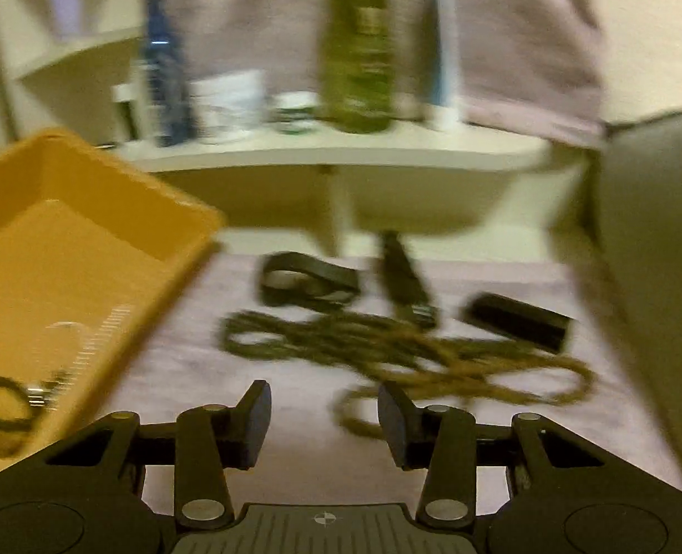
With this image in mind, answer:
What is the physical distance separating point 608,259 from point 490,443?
0.948 feet

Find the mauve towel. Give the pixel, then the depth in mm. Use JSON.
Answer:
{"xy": [192, 368], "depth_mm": 251}

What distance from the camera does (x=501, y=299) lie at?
0.855 ft

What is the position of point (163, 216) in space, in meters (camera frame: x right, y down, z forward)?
(-0.155, -0.054, 0.339)

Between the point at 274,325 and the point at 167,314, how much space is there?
9.3 centimetres

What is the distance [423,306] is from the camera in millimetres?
259

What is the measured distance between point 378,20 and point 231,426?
0.301 m

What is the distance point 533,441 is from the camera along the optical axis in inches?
2.86

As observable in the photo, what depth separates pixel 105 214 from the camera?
34.2 centimetres

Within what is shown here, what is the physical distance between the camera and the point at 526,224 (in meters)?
0.387

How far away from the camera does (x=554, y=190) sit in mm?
361

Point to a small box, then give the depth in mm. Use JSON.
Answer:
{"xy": [520, 321], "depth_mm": 246}

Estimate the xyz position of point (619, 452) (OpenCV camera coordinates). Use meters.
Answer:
(0.150, 0.092, 0.169)

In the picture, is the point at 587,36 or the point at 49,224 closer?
the point at 587,36

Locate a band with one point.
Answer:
[303, 285]

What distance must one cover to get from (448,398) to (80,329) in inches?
10.53

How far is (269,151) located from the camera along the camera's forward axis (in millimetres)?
308

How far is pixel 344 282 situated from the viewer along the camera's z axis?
0.296 meters

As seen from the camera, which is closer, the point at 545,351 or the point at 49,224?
the point at 545,351

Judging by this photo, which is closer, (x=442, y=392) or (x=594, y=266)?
(x=442, y=392)
